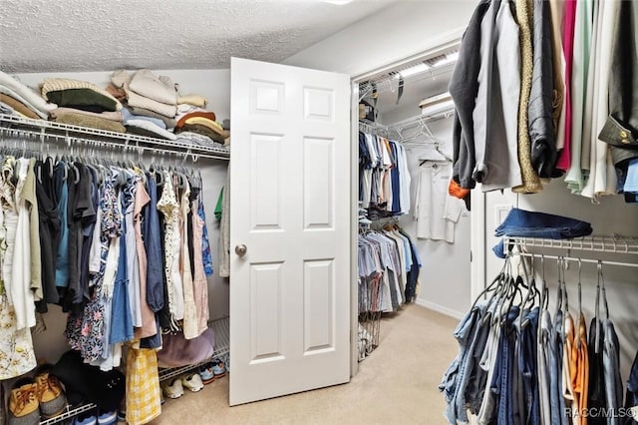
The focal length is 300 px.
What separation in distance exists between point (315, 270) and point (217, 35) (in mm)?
1545

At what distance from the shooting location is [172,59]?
1.95 meters

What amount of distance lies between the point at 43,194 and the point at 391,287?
2.65 m

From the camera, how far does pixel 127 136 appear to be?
165cm

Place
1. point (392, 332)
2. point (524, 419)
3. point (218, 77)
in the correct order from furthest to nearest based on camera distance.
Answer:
1. point (392, 332)
2. point (218, 77)
3. point (524, 419)

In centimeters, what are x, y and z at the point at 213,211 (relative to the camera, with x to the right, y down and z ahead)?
(-80, -1, 225)

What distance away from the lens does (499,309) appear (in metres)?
0.90

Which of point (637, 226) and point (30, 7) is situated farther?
point (30, 7)

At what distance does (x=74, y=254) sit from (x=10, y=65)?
1105 mm

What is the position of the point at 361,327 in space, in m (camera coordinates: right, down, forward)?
(0.36, 0.97, 2.50)

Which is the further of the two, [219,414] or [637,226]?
[219,414]

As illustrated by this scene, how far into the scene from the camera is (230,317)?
5.70 feet

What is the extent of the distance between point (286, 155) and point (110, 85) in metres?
1.16

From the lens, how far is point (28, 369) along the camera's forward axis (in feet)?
4.00

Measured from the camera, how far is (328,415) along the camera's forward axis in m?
1.65

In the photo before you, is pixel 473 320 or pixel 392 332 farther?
pixel 392 332

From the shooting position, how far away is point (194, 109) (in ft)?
6.73

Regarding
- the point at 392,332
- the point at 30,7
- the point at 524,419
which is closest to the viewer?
the point at 524,419

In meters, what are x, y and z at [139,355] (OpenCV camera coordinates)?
(-0.91, 0.72, 1.50)

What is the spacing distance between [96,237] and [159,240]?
0.27 metres

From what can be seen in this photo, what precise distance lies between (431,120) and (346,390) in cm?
273

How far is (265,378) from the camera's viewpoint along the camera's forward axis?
1795mm

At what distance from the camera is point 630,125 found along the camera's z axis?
0.58 m
